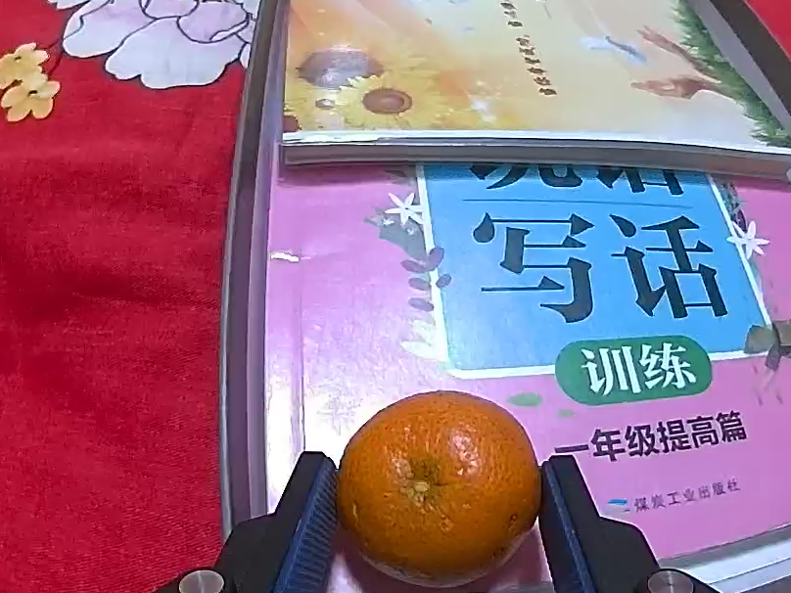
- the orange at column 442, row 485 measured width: 39mm.
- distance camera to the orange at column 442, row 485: 105mm.
